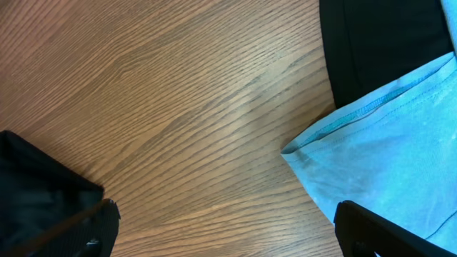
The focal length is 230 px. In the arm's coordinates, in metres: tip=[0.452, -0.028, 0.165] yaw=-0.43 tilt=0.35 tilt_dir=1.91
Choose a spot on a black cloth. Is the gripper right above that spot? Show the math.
Black cloth: pixel (386, 36)
Going straight down, the gripper lands at: (264, 131)
Offset right in the picture ≈ 0.108 m
Offset up in the picture ≈ 0.096 m
Picture right, in the arm's axes = (cos(yaw), sin(yaw)) = (cos(-0.43), sin(-0.43)) = (0.909, -0.417)
Picture up, in the arm's axes = (-sin(yaw), cos(yaw)) = (0.417, 0.909)
Move = offset right · picture right + offset up · picture up = 0.108 · (0.909, -0.417) + 0.096 · (0.417, 0.909) = (0.138, 0.042) m
Target = tip + move = (0.452, -0.028) + (0.138, 0.042) = (0.590, 0.014) m
Length of the move = √(0.138² + 0.042²) = 0.144 m
Lined up (within 0.02 m)? 0.144 ≥ 0.02, so no
